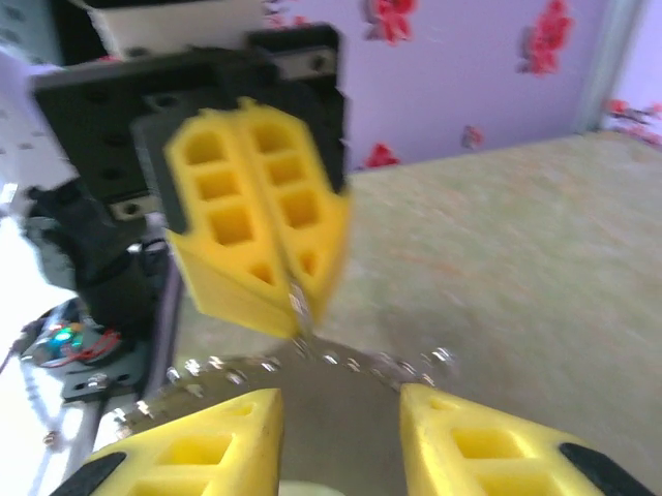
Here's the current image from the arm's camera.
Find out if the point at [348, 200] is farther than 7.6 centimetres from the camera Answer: yes
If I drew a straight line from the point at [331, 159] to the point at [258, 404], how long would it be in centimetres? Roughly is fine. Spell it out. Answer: seven centimetres
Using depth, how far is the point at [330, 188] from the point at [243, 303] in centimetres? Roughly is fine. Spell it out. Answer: four centimetres
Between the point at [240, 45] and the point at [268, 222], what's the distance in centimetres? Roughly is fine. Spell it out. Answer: eight centimetres
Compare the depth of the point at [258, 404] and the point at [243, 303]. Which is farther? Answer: the point at [243, 303]
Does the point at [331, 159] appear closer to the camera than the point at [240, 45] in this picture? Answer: yes
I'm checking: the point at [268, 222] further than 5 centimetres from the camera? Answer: yes
